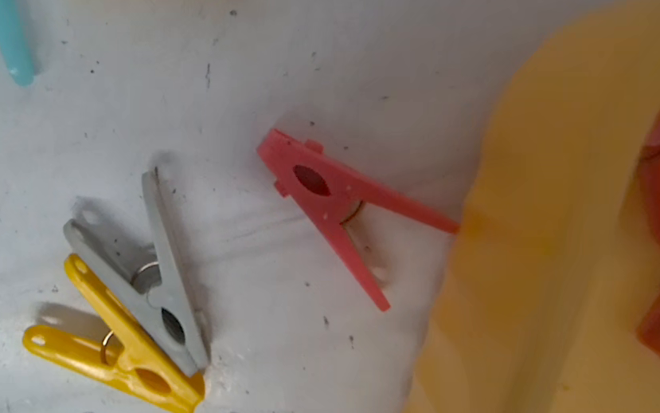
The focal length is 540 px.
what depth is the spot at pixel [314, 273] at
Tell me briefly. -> 17.1 cm, roughly.
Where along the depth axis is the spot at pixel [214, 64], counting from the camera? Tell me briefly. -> It's about 15.2 cm away.
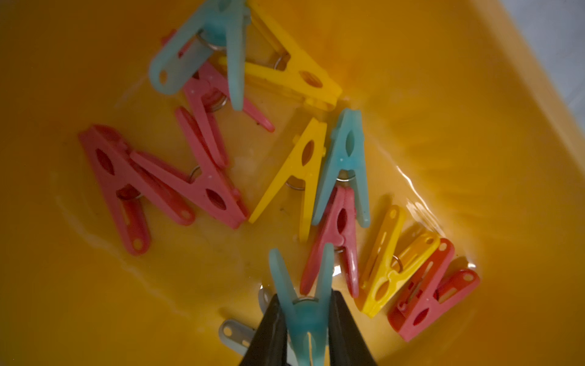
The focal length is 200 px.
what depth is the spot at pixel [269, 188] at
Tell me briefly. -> 10.3 cm, roughly.
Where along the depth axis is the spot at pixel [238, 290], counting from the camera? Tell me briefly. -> It's about 11.3 cm away.
